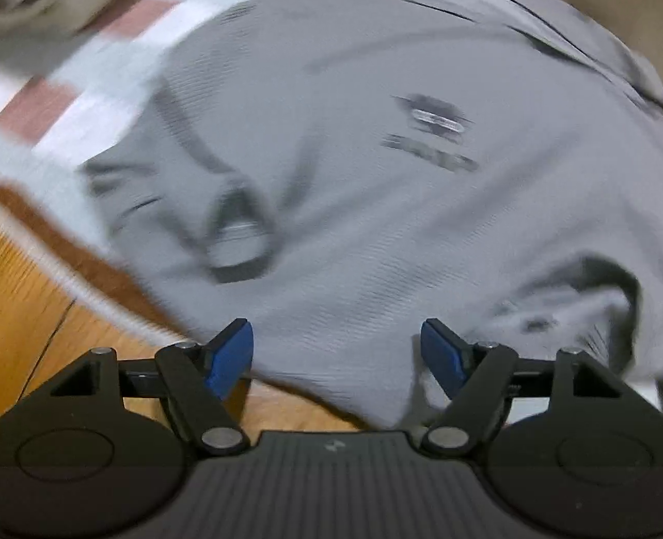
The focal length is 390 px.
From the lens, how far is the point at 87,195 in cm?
19.7

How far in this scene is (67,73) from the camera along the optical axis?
231 mm

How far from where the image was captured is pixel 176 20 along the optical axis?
266 millimetres

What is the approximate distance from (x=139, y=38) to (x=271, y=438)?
0.331 meters

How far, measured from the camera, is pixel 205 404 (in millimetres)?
75

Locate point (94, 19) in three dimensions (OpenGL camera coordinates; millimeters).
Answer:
(-221, 225, -248)

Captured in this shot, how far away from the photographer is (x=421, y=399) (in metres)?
0.166

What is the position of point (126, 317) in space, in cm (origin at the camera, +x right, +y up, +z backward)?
(-10.5, -2.6, -17.7)

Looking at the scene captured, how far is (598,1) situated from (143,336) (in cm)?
62.0

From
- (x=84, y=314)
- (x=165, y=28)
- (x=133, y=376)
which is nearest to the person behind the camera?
(x=133, y=376)

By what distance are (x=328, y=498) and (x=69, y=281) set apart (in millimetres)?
193

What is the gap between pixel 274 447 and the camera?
6.3 cm

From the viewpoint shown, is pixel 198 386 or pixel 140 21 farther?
pixel 140 21

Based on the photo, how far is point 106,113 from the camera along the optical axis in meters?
0.222

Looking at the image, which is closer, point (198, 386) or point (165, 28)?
point (198, 386)

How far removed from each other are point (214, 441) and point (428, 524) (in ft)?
0.131

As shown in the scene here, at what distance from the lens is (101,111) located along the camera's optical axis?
0.223m

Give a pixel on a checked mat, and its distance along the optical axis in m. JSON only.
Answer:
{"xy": [70, 88], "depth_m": 0.226}
